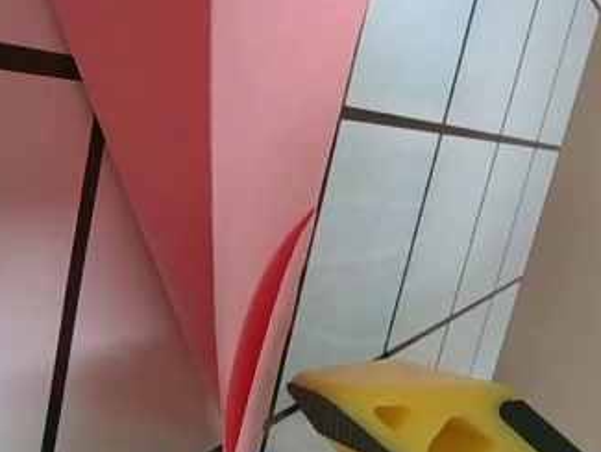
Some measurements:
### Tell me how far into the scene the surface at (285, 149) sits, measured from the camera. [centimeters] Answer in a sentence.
From where the picture was taken, the surface at (285, 149) is about 17.8 cm away.

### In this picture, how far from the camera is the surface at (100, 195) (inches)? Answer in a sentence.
From the viewpoint of this photo, the surface at (100, 195) is 5.3 in away.

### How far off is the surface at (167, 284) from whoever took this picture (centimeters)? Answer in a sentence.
Measured from the camera, the surface at (167, 284) is 15.0 cm away.

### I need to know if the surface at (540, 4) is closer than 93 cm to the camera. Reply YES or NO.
YES

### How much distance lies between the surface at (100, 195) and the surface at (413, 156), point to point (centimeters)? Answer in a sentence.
The straight-line distance between the surface at (100, 195) and the surface at (413, 156) is 17.0 cm.

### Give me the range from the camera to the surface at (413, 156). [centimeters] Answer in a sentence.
From the viewpoint of this photo, the surface at (413, 156) is 28.4 cm away.

